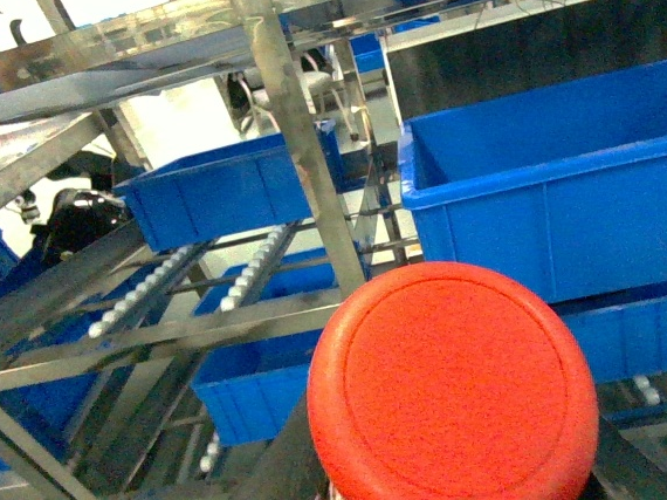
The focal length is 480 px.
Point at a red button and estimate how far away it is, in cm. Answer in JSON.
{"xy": [454, 388], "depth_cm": 6.3}
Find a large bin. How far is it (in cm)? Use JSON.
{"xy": [584, 197], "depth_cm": 44.8}
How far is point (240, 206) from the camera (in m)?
1.02
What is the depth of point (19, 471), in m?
0.84
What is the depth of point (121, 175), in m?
1.25
